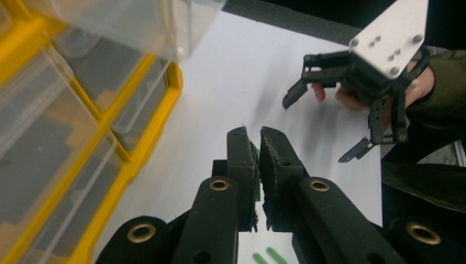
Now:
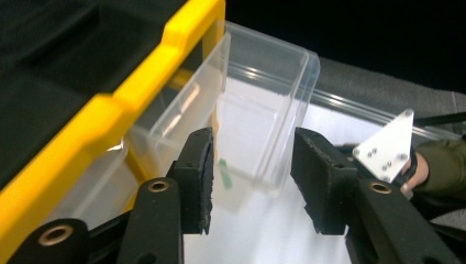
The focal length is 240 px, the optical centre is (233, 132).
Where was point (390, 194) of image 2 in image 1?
on the gripper
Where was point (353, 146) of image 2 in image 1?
[347, 50]
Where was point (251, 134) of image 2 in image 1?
[225, 65]
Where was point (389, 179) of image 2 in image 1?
[397, 72]
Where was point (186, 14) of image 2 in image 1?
out of view
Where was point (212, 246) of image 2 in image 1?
[179, 186]
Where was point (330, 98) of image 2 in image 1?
hidden
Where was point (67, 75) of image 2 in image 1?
out of view
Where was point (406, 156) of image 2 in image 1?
[419, 39]
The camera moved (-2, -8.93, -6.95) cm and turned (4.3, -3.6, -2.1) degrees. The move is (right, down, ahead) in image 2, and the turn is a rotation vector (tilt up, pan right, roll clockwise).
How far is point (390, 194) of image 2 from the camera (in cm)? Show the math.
In image 1: it moves with the camera, so can't triangulate
Estimated depth ~ 6.6 cm
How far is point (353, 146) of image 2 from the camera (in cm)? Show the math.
In image 1: (347, 50)
Lens distortion: small
Without the rotation = (347, 50) rotated by (-4.3, 3.6, 2.1) degrees = (366, 72)
Parallax in y = 72 - 146 = -74 px
Pixels from centre = 72 - 132 = -60 px
Depth = (focal length * move down - pixels from centre * move ahead) / parallax = (240 * (-8.93) - (-60) * (-6.95)) / (-74) = (-2143.2 - 417) / (-74) = -2560.2 / (-74) = 34.6 cm
